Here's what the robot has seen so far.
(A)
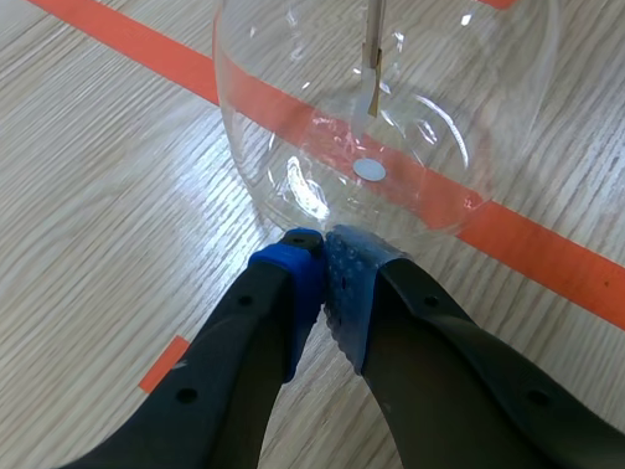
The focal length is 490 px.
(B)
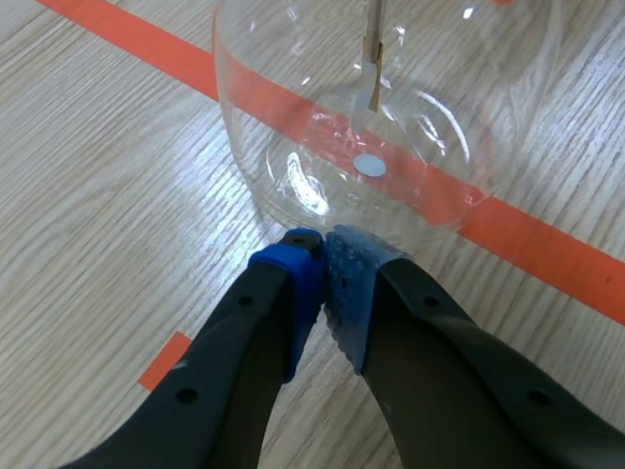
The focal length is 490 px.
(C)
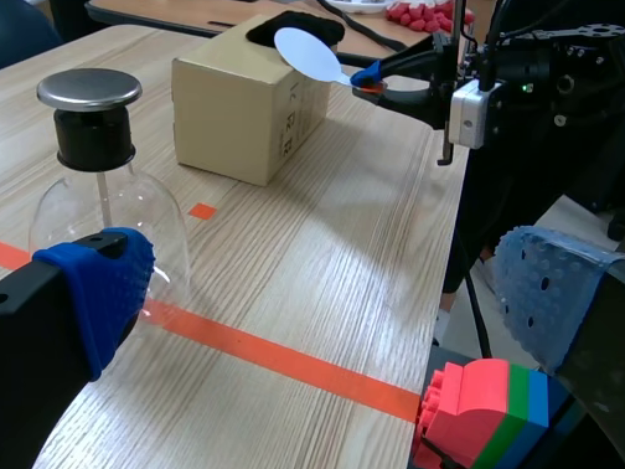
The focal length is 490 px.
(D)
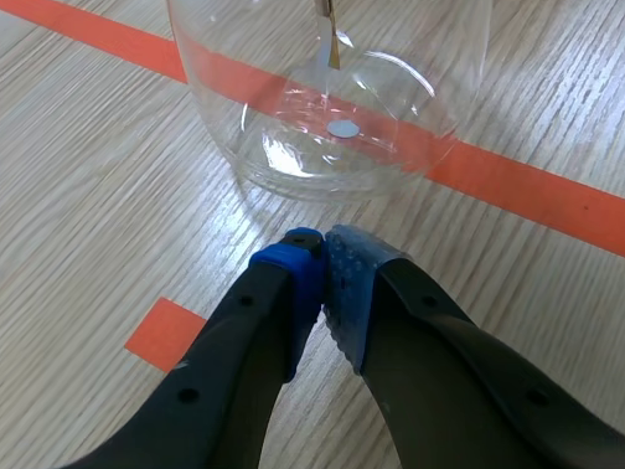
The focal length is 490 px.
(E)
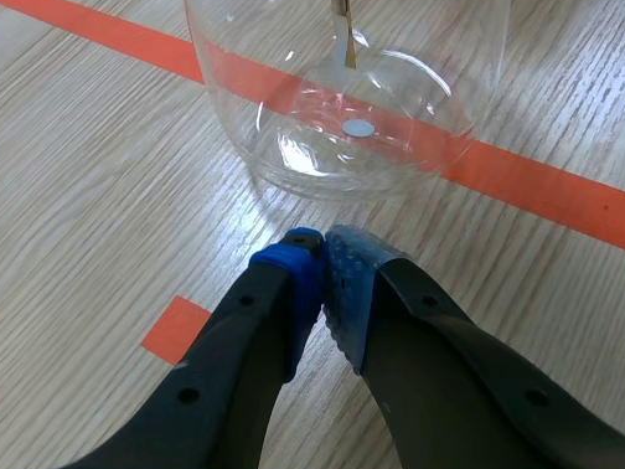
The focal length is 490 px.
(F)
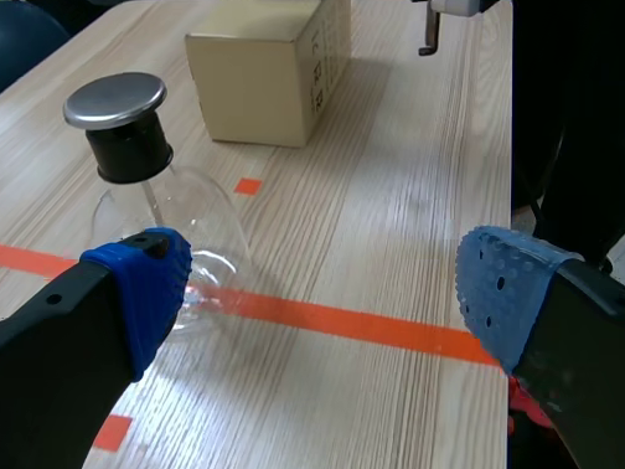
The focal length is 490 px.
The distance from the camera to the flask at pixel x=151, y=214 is 25.6 cm.
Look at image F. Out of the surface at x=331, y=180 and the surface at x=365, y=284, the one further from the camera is the surface at x=331, y=180.
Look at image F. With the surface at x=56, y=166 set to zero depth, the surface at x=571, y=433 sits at -37.0 cm.
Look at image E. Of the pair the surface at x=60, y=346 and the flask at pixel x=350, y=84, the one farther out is the flask at pixel x=350, y=84.
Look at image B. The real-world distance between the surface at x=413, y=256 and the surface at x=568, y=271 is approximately 4.9 cm.
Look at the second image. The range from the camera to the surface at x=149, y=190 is 18.5 cm.
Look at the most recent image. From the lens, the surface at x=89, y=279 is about 9.2 cm away.
